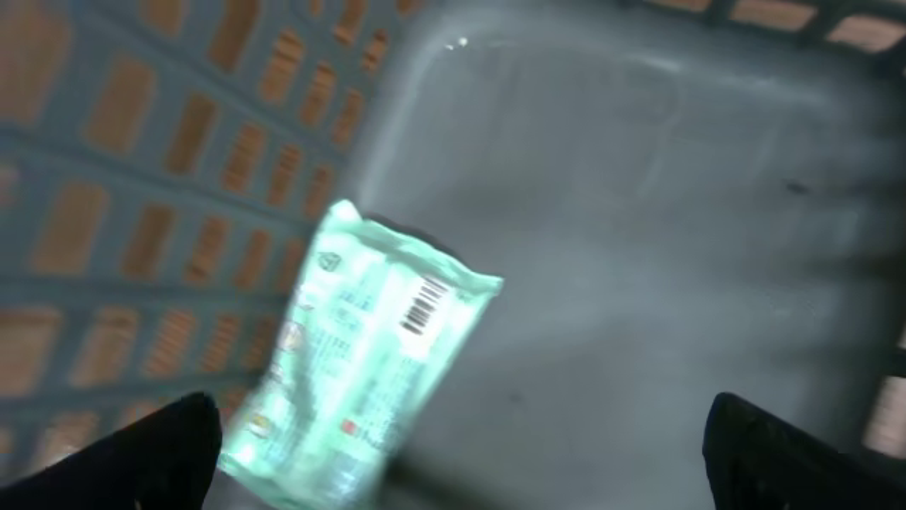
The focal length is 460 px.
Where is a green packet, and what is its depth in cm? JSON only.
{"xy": [370, 353], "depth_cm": 20.1}
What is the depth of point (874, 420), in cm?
15.6
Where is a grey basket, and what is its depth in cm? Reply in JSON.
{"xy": [128, 156], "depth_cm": 13.7}
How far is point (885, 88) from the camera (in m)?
0.171
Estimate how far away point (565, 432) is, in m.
0.201
